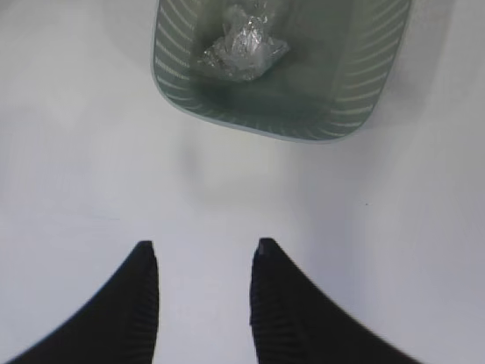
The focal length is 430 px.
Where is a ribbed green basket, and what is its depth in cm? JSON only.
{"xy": [188, 82], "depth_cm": 35.5}
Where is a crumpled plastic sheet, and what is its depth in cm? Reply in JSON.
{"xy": [244, 41], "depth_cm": 32.8}
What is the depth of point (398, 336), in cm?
35.1
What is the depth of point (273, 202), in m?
0.36
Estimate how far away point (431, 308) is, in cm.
34.9
